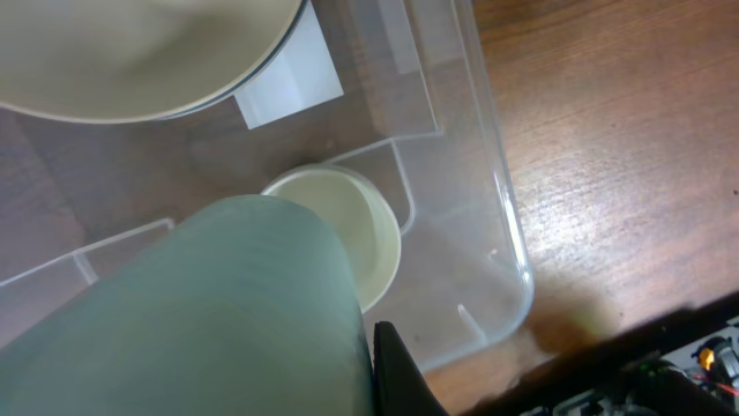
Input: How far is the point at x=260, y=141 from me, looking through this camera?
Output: ~269 millimeters
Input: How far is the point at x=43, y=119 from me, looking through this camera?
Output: ~243 millimeters
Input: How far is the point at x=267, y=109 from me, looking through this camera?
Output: ~262 millimeters
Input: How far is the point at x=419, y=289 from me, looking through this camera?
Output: ~322 millimeters
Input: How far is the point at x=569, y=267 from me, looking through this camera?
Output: ~345 millimeters
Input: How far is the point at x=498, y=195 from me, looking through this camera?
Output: ~314 millimeters
